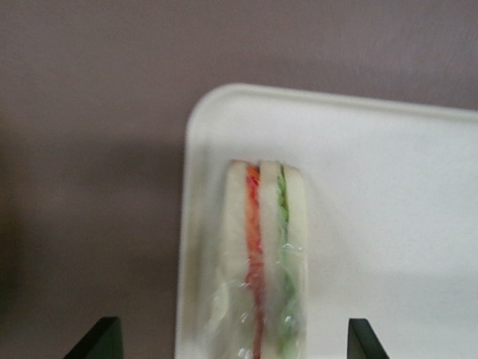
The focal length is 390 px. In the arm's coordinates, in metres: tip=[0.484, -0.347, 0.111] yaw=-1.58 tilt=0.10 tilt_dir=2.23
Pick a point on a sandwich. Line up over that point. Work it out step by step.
Sandwich: pixel (264, 296)
Going straight down, the gripper lands at: (249, 279)
Error right in the image ~ 0.008 m
Error up in the image ~ -0.008 m
Image right, in the arm's axes = (cos(yaw), sin(yaw)) = (cos(-1.58), sin(-1.58)) = (-0.009, -1.000)
Image up, in the arm's axes = (-sin(yaw), cos(yaw)) = (1.000, -0.009)
Move = error right * image right + error up * image up = 0.008 * (-0.009, -1.000) + (-0.008) * (1.000, -0.009) = (-0.008, -0.008) m
New position = tip + move = (0.484, -0.347) + (-0.008, -0.008) = (0.476, -0.355) m
Length of the move = sqrt((-0.008)**2 + (-0.008)**2) = 0.011 m
Lined up before moving (within 0.02 m)? 0.011 < 0.02, so yes
